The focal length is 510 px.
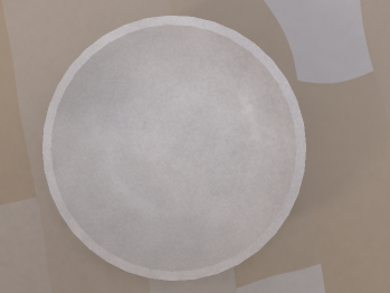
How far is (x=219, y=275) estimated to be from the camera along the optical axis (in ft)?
0.620

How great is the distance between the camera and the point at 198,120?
18.3cm

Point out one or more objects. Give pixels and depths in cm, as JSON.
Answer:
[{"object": "bowl", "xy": [173, 147], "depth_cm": 18.4}]

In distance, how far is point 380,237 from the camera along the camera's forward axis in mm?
185

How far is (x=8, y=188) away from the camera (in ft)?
0.629

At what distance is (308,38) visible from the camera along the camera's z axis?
183 millimetres

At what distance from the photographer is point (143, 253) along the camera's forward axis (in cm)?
17.5

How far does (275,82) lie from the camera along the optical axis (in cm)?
16.6
